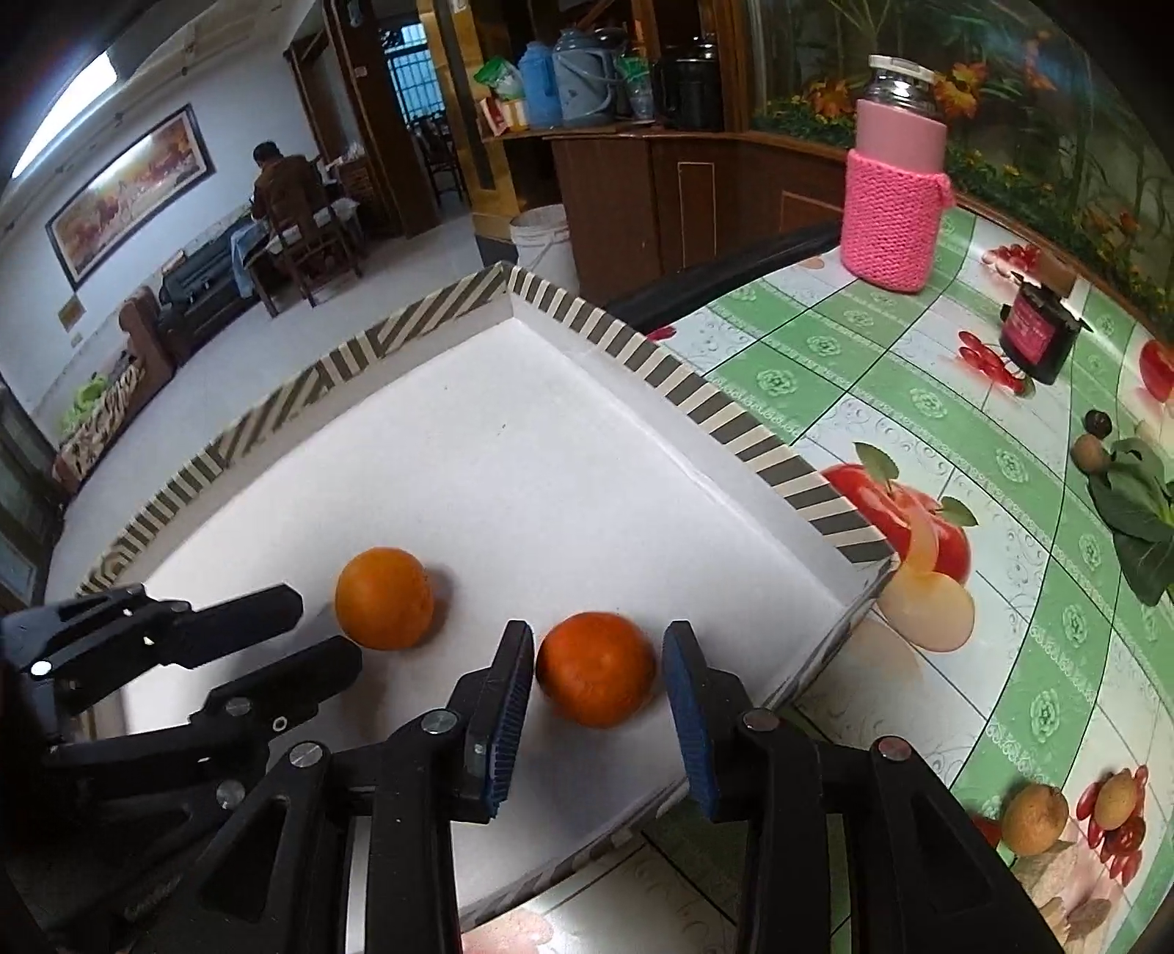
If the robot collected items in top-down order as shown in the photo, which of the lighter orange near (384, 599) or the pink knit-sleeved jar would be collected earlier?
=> the pink knit-sleeved jar
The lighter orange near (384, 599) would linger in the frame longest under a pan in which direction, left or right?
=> left
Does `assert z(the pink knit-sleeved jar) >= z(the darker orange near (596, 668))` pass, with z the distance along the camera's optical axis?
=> yes
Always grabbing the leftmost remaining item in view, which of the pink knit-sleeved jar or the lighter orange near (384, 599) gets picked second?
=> the pink knit-sleeved jar
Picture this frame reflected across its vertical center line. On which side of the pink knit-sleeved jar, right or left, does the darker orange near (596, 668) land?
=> right
